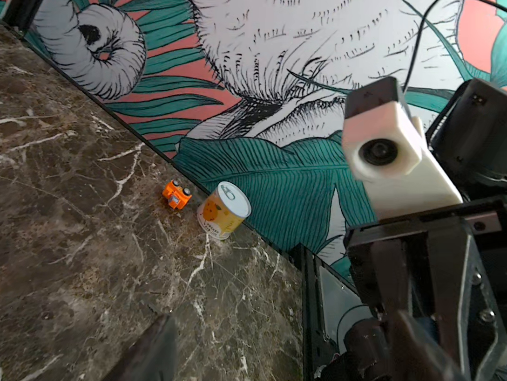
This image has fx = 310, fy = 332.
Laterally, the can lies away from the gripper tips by 9 cm left.
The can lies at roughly 53 cm from the camera.
